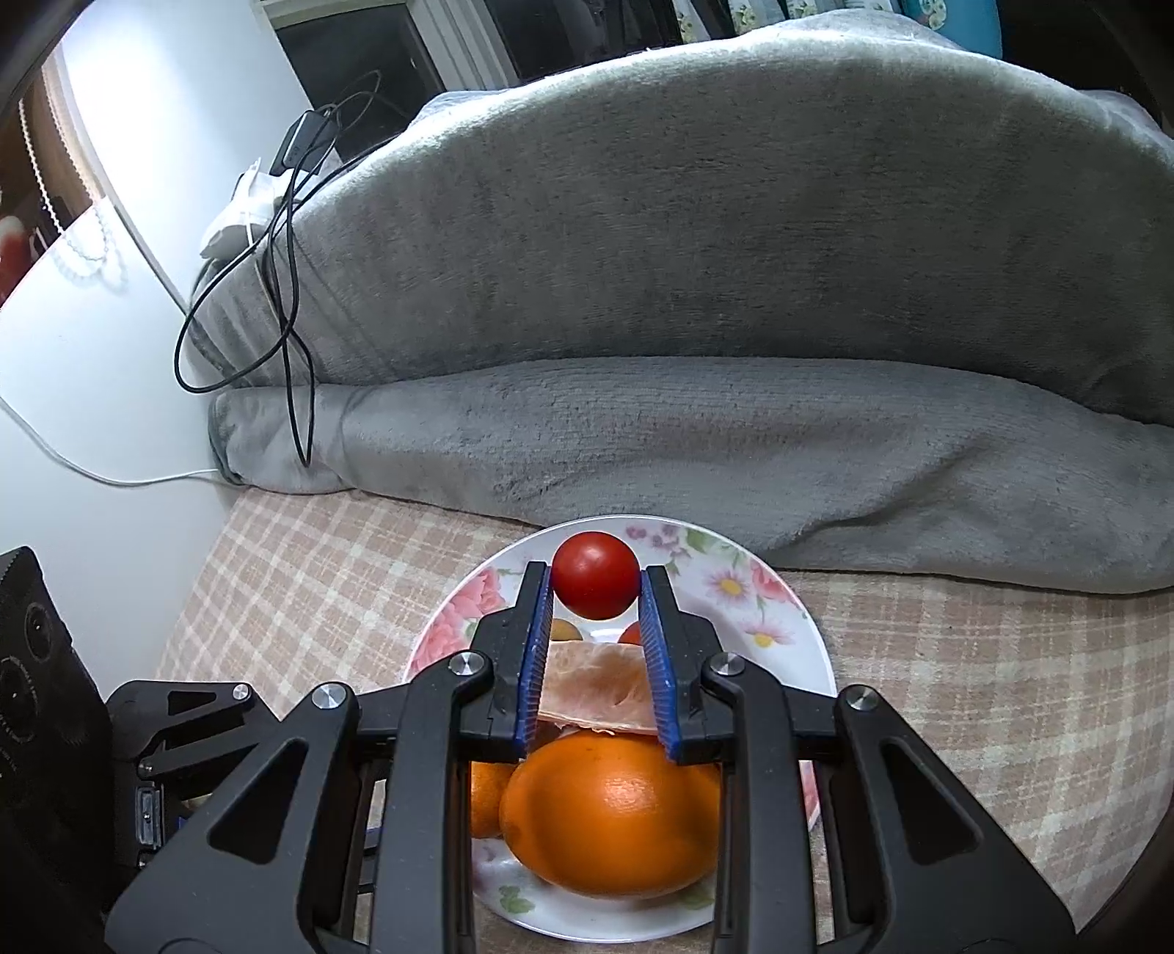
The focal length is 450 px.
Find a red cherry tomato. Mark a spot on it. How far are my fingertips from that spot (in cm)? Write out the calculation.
Where the fingertips would meet: pixel (593, 588), depth ≈ 12.9 cm
Red cherry tomato: pixel (596, 585), depth ≈ 11.0 cm
Ahead = object depth - fingertip depth = 11.0 - 12.9 = -1.9 cm
Right of the fingertips ≈ 0.1 cm
Down from the fingertips ≈ -0.6 cm
Straight-line distance = √(ahead² + right² + down²) = √((-1.9)² + 0.1² + (-0.6)²) = 2.0 cm
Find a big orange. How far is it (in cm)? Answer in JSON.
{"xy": [616, 815], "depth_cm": 9.3}
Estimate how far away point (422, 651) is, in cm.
18.3
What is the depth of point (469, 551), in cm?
25.4
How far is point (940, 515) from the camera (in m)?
0.143
